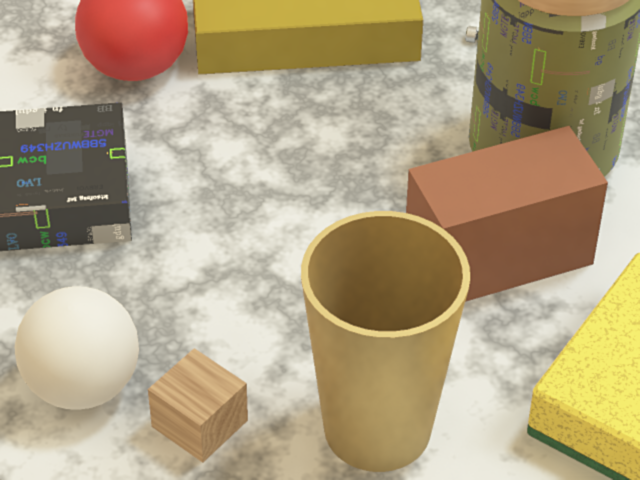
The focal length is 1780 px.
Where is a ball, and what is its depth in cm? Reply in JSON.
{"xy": [76, 347], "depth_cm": 79.6}
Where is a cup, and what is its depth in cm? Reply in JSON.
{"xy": [378, 368], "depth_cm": 74.4}
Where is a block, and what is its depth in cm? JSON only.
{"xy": [515, 208], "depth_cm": 84.4}
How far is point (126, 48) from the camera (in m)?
0.952
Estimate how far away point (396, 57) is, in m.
0.998
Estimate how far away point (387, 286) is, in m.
0.799
